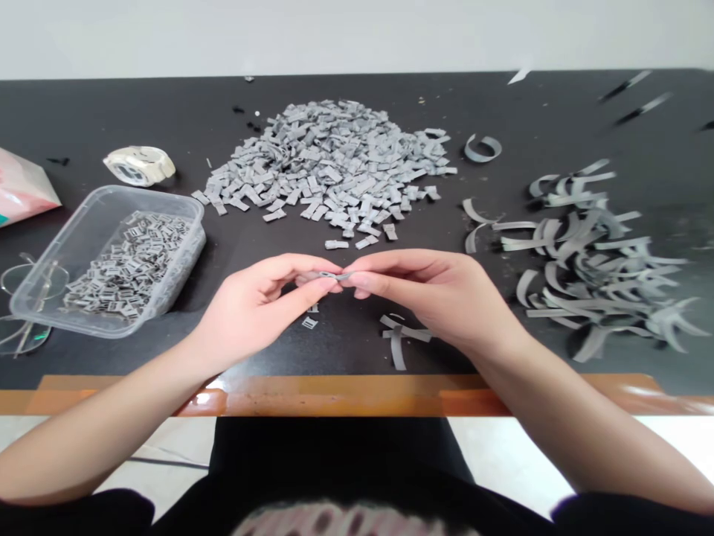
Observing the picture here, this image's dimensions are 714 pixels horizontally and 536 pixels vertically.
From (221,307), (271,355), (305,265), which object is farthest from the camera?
(271,355)

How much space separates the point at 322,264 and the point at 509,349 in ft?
0.435

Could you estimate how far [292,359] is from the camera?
22.1cm

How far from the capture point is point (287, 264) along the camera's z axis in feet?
0.499

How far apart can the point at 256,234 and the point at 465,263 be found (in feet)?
0.687

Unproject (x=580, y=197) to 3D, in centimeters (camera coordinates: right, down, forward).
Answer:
(25.4, -11.0, 34.0)

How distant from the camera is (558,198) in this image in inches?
13.24

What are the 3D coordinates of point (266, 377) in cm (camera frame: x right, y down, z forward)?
(-8.6, 14.0, 21.0)

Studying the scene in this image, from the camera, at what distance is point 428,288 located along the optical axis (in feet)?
0.526

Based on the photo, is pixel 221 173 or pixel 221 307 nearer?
pixel 221 307

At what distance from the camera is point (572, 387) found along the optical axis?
18.3 centimetres

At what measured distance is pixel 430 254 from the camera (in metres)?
0.168

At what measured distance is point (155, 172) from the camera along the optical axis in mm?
226

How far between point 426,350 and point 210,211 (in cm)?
31.5

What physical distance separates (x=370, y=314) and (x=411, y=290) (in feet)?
0.341

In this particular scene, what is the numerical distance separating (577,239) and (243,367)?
1.322ft

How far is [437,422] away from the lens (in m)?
0.365

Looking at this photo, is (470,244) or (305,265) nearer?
(305,265)

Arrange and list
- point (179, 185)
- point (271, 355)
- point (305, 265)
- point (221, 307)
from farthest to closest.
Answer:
point (179, 185) > point (271, 355) > point (305, 265) > point (221, 307)

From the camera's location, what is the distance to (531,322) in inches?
11.38

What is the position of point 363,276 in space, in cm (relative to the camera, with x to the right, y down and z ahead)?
(0.3, 0.8, 16.6)

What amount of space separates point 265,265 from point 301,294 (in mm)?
35
